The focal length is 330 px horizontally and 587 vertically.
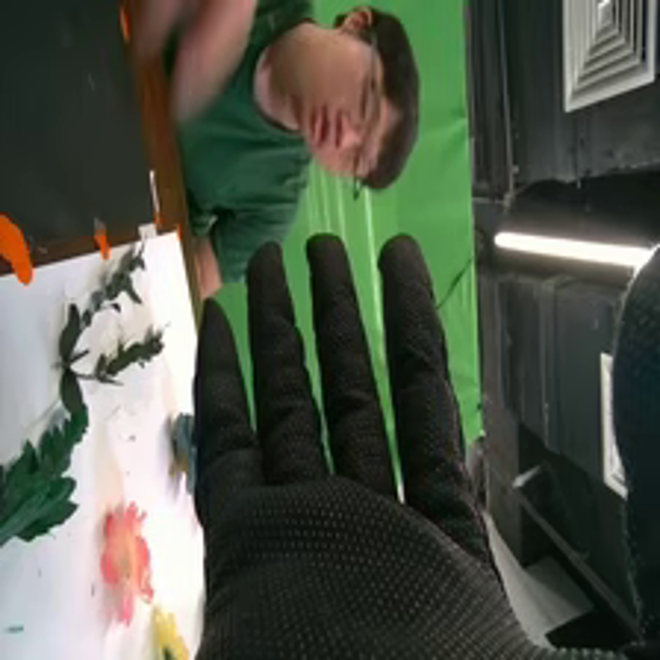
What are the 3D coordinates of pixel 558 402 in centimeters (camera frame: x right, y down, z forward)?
(146.5, 27.3, 214.9)

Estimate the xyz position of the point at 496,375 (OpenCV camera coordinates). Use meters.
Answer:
(1.350, 0.223, 2.741)

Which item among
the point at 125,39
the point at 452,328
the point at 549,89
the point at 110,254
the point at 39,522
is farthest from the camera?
the point at 549,89

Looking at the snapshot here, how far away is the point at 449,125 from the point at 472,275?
16.28 inches

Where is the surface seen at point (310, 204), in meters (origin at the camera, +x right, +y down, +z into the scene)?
(-0.098, -0.303, 1.461)

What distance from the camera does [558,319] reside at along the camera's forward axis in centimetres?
210.6

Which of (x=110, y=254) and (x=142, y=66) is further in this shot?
(x=142, y=66)

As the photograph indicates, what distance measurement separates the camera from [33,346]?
0.17 metres

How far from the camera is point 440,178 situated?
1.53 metres

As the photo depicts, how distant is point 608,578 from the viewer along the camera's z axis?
197.5 cm

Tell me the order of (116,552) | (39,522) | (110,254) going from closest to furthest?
1. (39,522)
2. (116,552)
3. (110,254)

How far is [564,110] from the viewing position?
78.60 inches

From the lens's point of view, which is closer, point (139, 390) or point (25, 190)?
point (25, 190)

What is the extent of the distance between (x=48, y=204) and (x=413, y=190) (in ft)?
4.80

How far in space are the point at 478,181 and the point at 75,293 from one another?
302.8 centimetres

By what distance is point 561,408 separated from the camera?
2.13 meters

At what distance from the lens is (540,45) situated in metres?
2.13

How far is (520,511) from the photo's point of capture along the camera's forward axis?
2449 millimetres

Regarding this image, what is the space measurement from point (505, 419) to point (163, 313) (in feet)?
9.28

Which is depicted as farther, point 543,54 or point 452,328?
point 543,54

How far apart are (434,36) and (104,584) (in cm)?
161.7

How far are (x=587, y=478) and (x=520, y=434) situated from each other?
0.53 metres

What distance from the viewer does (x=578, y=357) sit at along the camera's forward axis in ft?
6.52
